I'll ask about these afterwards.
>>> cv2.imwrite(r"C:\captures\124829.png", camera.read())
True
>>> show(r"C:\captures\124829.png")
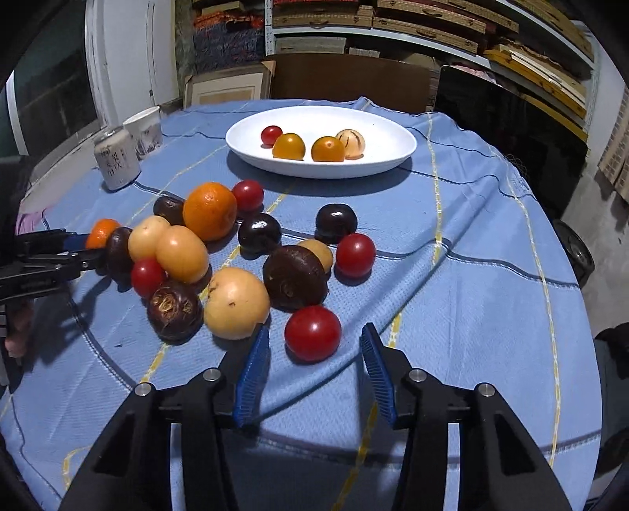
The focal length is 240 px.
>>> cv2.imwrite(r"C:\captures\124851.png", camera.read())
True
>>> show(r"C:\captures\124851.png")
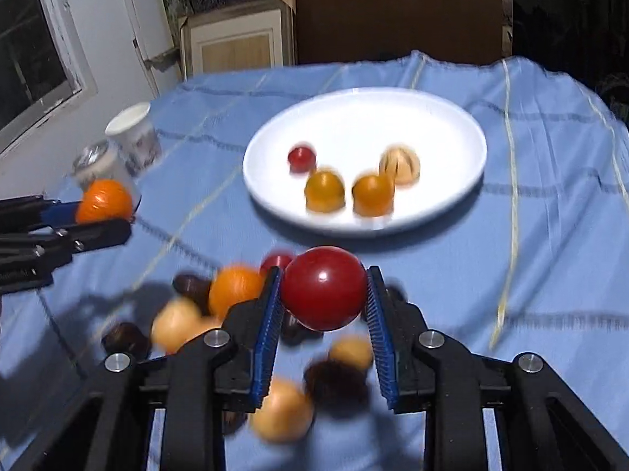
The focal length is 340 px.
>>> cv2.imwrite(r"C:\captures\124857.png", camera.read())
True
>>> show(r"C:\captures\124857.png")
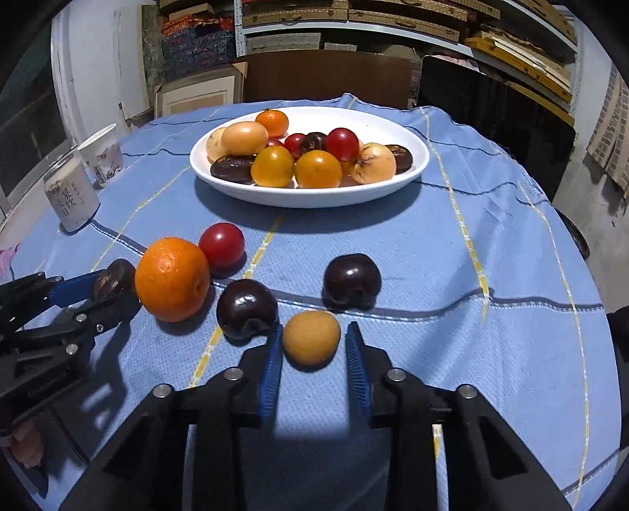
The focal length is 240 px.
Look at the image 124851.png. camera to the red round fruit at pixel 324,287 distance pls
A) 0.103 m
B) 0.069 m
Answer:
A
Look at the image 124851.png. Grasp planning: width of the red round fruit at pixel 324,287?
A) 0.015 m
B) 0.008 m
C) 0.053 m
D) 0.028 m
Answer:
D
